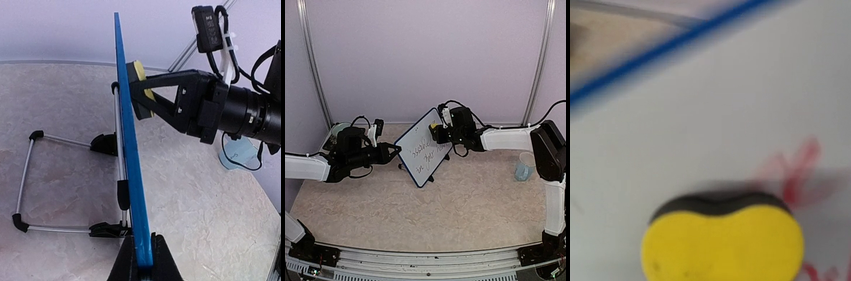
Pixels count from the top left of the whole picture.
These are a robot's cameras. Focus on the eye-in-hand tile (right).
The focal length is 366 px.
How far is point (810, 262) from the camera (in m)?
0.107
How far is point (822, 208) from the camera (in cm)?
10.4
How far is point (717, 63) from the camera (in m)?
0.093
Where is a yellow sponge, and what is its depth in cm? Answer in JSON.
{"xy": [721, 243], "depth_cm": 7.4}
